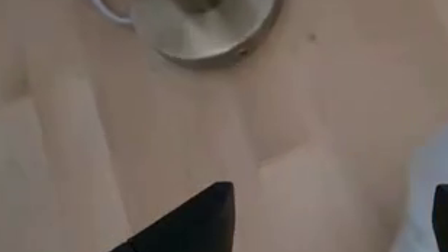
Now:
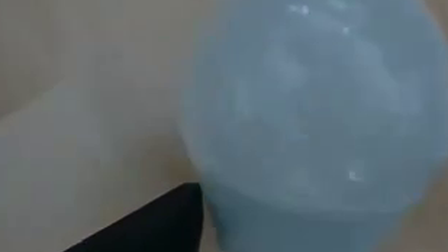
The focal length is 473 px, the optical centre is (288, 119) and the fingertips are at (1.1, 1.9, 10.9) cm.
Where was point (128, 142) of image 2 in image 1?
[354, 184]
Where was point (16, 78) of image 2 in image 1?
[303, 136]
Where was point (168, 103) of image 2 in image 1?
[379, 165]
